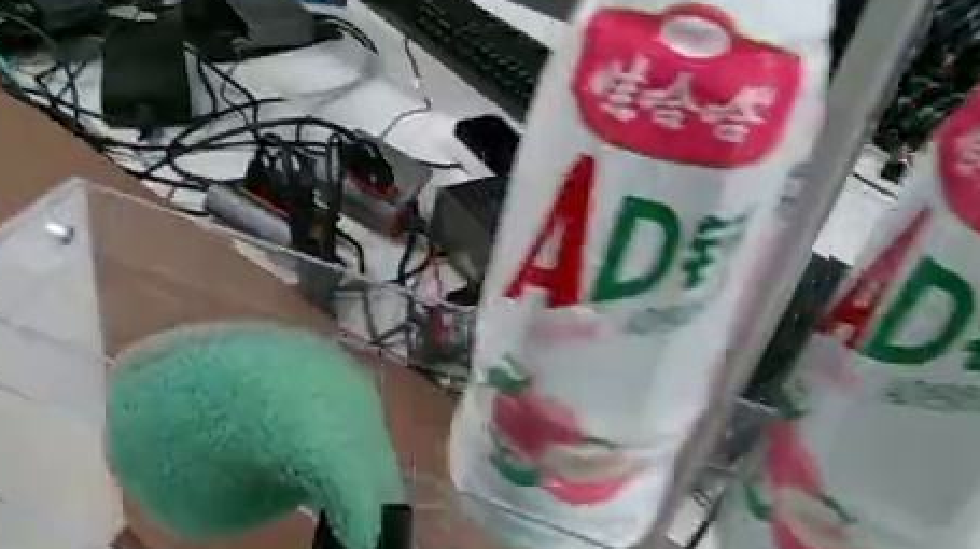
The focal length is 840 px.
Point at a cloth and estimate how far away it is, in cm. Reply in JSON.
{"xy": [244, 427], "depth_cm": 14.6}
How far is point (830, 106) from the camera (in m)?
0.284
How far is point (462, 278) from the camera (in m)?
0.662
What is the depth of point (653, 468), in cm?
21.8
